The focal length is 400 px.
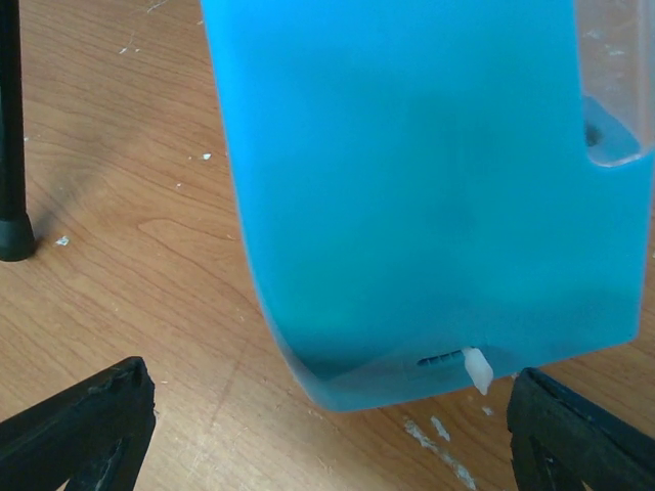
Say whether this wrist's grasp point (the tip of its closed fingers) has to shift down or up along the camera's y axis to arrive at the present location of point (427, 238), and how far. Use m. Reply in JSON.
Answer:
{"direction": "up", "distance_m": 0.034}

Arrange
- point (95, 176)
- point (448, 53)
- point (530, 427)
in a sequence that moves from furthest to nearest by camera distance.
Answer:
1. point (95, 176)
2. point (530, 427)
3. point (448, 53)

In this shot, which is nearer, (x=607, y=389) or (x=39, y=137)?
(x=607, y=389)

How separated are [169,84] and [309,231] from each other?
200 mm

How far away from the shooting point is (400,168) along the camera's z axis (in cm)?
8.1

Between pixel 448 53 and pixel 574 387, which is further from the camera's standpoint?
pixel 574 387

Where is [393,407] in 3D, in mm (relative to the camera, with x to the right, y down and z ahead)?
(27, 67, 163)

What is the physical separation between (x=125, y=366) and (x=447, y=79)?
9.2 centimetres

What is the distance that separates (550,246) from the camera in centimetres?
9.5

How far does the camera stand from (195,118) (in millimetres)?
227

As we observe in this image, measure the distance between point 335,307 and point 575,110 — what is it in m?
0.066

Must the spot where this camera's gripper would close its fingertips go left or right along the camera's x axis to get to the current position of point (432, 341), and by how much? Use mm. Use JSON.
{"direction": "right", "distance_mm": 27}

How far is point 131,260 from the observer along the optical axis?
0.675ft

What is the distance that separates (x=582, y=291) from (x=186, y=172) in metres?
0.189

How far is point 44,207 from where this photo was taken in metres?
0.227

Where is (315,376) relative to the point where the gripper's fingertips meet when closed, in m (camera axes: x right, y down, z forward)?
(-0.005, 0.004, 0.014)

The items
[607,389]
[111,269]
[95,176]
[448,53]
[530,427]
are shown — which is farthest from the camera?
[95,176]

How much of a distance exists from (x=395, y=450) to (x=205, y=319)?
0.101m

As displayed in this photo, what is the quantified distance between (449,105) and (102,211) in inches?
8.06

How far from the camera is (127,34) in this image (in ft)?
0.847

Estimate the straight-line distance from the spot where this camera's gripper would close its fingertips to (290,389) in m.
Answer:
0.084

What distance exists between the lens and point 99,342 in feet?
0.639

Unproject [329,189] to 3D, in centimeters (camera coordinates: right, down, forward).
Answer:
(0.0, -1.1, 8.1)

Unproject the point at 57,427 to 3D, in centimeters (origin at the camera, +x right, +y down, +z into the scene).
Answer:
(-4.7, 3.2, 6.9)

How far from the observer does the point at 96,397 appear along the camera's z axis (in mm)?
79

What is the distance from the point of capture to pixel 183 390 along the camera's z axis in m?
0.180
